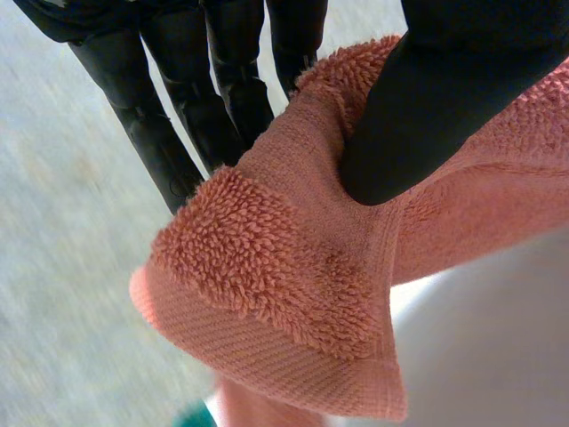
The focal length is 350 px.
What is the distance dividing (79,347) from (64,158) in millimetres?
283

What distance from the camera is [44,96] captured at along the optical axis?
52.5 cm

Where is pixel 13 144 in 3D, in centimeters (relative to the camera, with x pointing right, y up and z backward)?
(-40.0, 10.6, -51.0)

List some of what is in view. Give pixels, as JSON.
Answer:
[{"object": "towel", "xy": [284, 294]}]

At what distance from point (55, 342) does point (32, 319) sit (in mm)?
46

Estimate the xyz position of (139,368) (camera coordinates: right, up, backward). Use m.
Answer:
(-0.223, -0.232, -0.529)

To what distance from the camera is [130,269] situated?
53.7 centimetres

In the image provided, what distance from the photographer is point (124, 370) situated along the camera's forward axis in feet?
1.716

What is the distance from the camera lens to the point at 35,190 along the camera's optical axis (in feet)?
1.680

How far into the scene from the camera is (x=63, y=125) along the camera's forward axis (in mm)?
528

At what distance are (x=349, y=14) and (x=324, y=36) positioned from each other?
0.077 metres

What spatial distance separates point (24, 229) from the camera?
1.655 feet

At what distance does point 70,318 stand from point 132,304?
86mm

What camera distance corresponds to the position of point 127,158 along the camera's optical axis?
1.801 ft

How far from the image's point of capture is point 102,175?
1.763 ft
